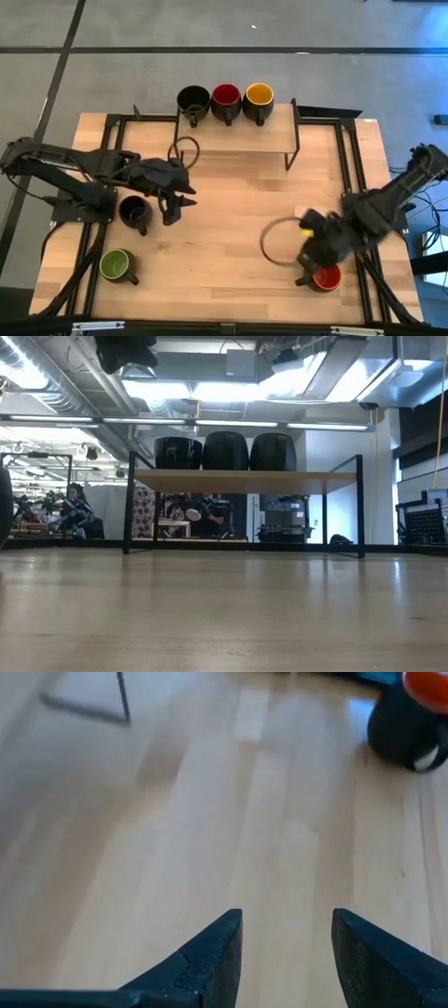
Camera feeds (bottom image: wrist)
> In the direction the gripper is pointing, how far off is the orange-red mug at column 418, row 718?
359mm.
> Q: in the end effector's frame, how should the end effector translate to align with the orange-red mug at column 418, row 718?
Right 193mm, up 82mm.
